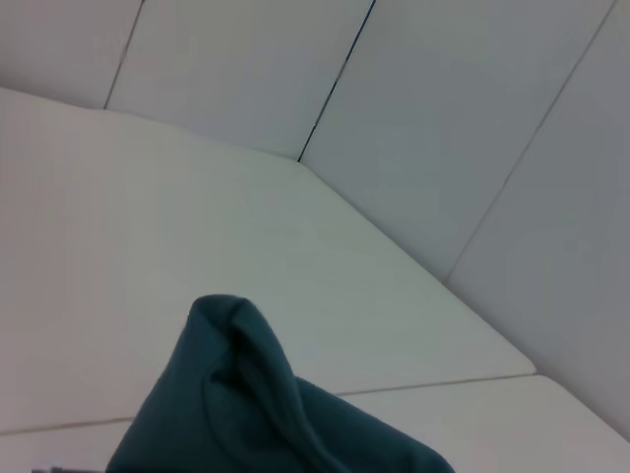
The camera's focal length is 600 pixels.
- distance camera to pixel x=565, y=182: 80 centimetres
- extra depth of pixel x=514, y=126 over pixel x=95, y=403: 49 centimetres
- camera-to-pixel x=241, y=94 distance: 101 centimetres
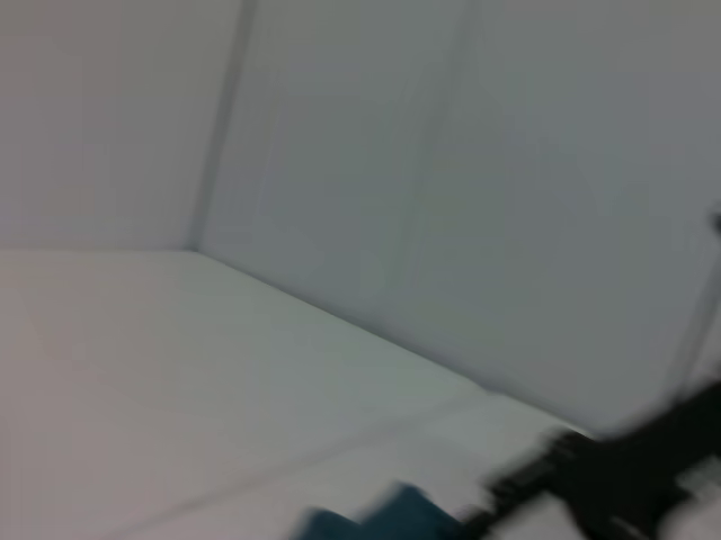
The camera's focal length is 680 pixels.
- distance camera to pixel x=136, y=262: 103 centimetres
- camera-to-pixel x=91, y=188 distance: 100 centimetres
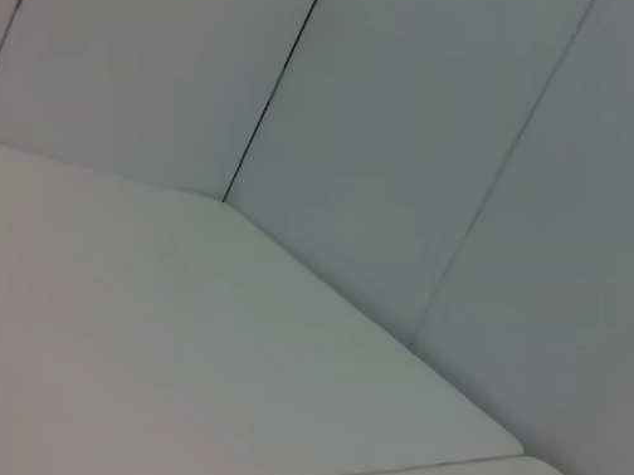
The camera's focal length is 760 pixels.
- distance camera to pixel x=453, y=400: 83 centimetres
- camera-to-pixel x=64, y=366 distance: 52 centimetres
